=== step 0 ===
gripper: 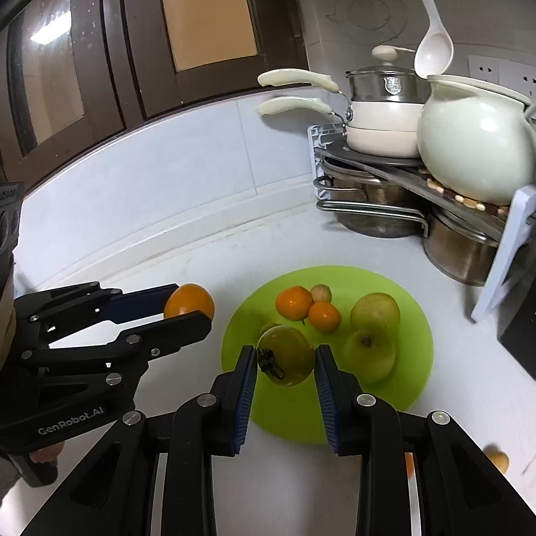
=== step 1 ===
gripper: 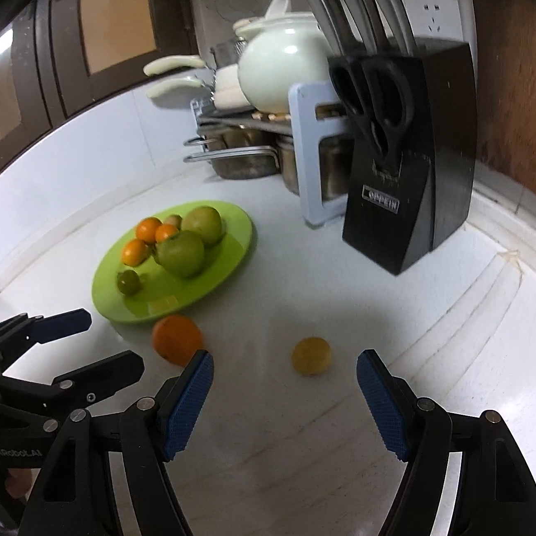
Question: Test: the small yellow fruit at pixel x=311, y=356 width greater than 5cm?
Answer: No.

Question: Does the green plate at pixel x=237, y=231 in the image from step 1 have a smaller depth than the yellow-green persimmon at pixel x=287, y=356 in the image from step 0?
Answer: No.

